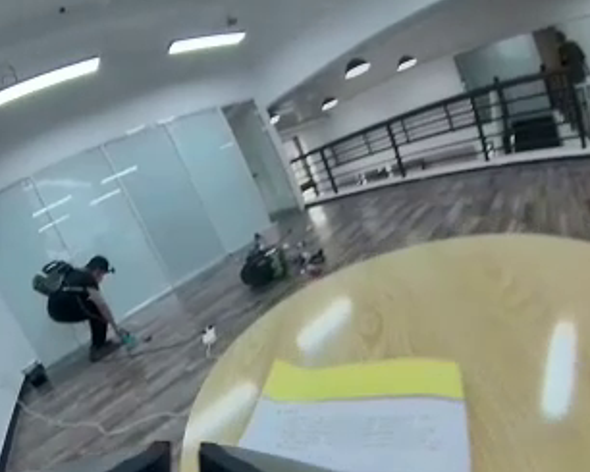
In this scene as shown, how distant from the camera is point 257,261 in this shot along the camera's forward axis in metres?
2.70

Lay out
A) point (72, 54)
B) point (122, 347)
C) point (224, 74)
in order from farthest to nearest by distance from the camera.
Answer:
point (224, 74)
point (72, 54)
point (122, 347)

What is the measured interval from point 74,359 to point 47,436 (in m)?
1.55

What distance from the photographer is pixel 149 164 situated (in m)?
3.96

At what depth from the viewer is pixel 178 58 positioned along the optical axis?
13.967 ft

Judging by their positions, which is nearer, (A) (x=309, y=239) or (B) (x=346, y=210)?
(A) (x=309, y=239)

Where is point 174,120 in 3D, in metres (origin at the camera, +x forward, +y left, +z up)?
(4.333, 1.753, 1.898)

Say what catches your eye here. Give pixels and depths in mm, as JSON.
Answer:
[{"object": "book", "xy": [373, 430], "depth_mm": 209}]

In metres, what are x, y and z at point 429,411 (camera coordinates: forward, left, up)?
(0.213, -0.116, -0.129)

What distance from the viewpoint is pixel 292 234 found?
4.29 m

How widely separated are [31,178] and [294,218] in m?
4.13

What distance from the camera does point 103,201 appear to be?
3419 millimetres

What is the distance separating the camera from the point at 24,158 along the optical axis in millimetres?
2728

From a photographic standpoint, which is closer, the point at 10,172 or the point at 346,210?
the point at 10,172

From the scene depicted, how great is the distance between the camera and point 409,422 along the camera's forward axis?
0.21 meters

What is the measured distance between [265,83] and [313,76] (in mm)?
943

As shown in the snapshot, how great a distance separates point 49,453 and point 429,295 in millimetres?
2153

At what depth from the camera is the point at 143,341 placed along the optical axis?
7.851 feet
